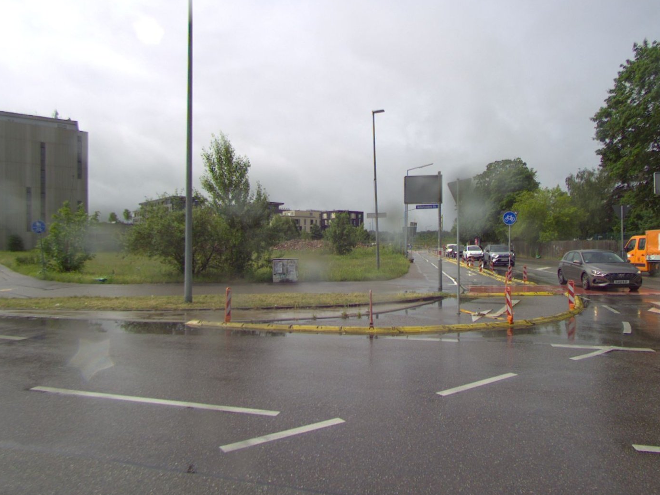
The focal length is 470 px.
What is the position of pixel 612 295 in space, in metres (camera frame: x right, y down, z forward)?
(9.90, 1.62, 16.79)

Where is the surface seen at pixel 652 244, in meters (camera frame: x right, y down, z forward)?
(17.24, -0.14, 25.58)

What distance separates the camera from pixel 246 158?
69.2 ft

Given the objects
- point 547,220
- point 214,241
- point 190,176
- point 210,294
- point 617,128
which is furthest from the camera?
point 547,220

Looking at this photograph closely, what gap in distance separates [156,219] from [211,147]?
373 centimetres

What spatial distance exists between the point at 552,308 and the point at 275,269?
38.5 ft

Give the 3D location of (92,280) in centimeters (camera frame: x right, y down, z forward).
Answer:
(-1017, 137, 2021)

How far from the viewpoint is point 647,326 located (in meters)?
9.45

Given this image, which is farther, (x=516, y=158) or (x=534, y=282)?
(x=516, y=158)

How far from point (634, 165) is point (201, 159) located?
127ft

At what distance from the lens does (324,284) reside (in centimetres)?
1993

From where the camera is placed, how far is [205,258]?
21679mm

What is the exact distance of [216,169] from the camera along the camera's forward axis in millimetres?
20997

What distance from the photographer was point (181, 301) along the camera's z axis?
1312cm

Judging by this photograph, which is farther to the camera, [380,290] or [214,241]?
[214,241]

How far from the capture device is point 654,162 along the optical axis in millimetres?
41276

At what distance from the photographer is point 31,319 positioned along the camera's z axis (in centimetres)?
1051

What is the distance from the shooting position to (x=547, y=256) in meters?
56.2

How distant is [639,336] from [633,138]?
134ft

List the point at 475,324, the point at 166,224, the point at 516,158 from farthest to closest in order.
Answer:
1. the point at 516,158
2. the point at 166,224
3. the point at 475,324

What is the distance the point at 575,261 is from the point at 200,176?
16.0m

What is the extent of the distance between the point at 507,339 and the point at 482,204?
54515 millimetres

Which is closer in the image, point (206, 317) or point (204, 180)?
point (206, 317)
